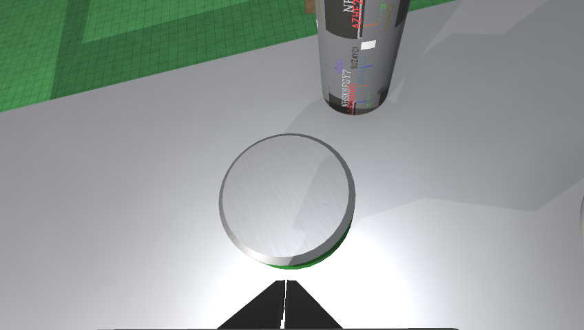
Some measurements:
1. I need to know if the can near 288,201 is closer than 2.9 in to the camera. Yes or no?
No.
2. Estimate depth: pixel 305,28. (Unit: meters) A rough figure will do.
About 1.38 m from the camera.
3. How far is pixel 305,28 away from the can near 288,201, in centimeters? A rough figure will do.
I'd say 140 cm.
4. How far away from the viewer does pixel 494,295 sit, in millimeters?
It's 163 mm away.
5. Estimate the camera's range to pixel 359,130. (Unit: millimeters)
About 220 mm.
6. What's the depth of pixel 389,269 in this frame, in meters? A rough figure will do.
Roughly 0.18 m from the viewpoint.
